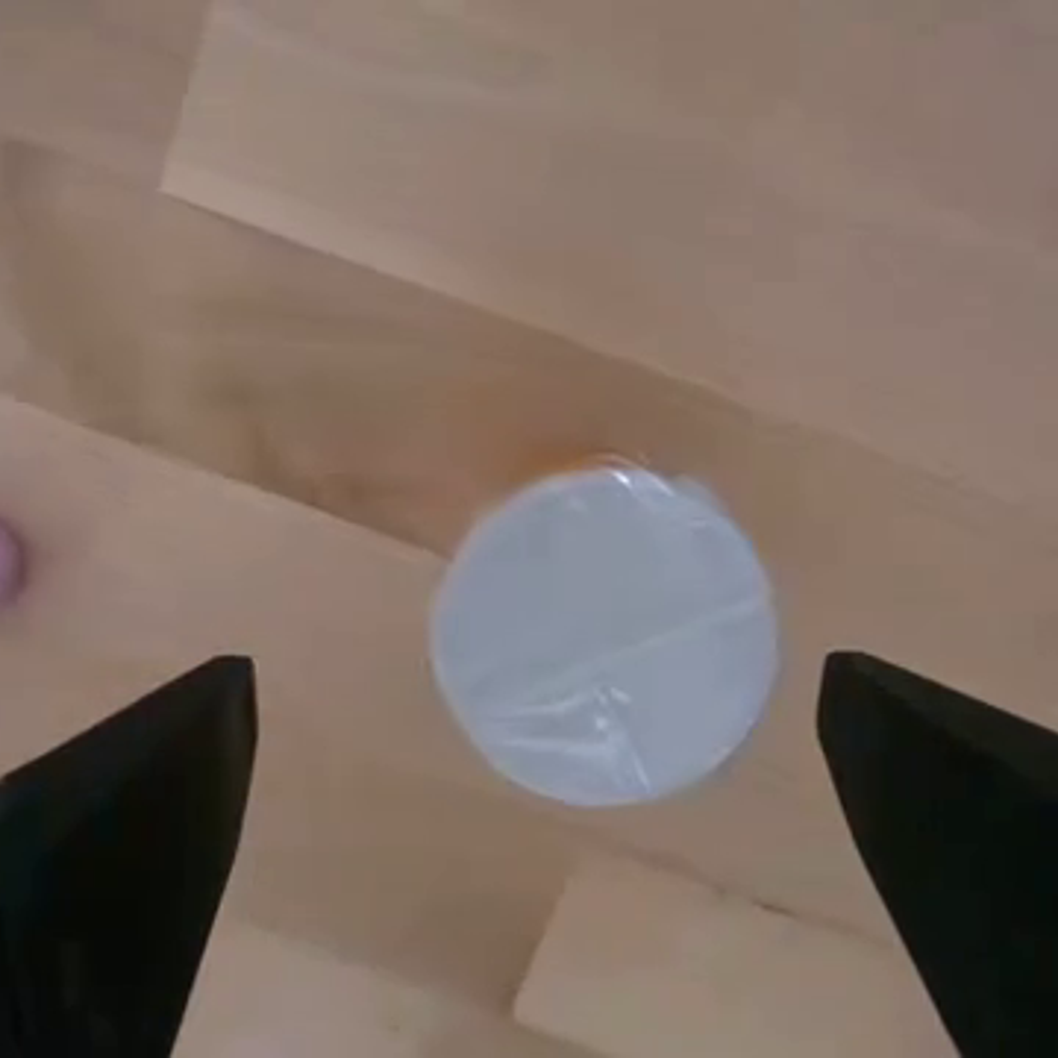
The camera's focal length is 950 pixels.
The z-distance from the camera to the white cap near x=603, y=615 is 12 cm.
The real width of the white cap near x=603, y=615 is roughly 4 cm.
